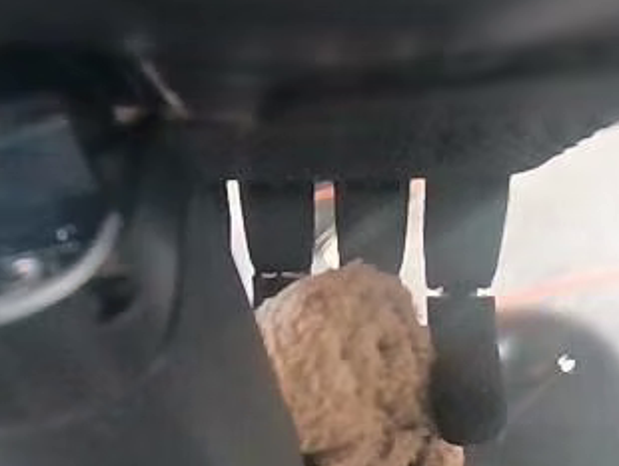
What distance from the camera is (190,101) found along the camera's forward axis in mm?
59

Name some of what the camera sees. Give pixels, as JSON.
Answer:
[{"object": "cloth", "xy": [376, 431]}]

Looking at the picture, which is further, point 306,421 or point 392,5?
point 306,421

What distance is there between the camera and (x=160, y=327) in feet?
0.189

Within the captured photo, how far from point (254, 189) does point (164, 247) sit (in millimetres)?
60

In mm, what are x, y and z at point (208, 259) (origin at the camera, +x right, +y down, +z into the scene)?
(-11, 3, 64)

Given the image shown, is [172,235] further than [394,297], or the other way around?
[394,297]

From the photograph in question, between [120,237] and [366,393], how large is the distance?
5.1 centimetres

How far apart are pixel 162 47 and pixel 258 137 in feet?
0.047

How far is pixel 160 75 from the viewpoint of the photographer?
0.056 metres

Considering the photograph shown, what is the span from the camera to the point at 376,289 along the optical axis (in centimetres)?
9.8

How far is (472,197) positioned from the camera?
104mm

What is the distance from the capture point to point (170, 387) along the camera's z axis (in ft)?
0.191

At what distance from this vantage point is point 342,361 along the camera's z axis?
0.300ft

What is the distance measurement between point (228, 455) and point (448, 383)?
46 mm

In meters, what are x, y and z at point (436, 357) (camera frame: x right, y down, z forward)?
(0.021, 0.021, 0.099)

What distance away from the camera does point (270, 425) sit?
72mm
